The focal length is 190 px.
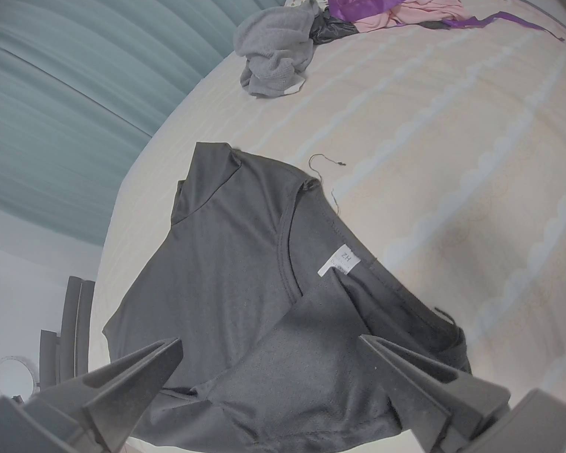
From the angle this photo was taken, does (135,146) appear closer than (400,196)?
No

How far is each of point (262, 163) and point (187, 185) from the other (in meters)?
0.153

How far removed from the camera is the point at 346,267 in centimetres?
14.5

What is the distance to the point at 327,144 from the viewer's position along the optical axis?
0.679ft

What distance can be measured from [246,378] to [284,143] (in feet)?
0.885

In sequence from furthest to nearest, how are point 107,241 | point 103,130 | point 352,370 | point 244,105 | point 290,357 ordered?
1. point 103,130
2. point 107,241
3. point 244,105
4. point 290,357
5. point 352,370

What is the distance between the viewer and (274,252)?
7.25 inches

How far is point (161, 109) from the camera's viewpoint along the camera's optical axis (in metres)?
1.129

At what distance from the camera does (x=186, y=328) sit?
205mm

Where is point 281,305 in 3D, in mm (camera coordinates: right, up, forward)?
(0, -68, 159)

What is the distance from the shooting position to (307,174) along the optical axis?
0.643 feet

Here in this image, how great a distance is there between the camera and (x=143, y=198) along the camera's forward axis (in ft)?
1.719

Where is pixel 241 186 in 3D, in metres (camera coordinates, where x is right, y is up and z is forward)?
(-0.054, 0.054, 0.250)

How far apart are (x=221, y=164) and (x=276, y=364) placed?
0.270 metres

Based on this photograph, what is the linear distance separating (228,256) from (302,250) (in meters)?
0.092

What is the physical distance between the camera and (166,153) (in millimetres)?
566

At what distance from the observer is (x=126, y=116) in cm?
104.2

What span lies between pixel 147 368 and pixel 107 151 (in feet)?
6.183

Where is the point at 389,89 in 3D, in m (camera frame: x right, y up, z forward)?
(0.131, 0.166, 0.192)

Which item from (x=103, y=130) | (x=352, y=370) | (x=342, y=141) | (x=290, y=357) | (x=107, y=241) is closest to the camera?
(x=352, y=370)

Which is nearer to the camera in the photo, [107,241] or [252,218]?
[252,218]

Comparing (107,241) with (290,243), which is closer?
(290,243)

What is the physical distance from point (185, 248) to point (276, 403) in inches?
9.29
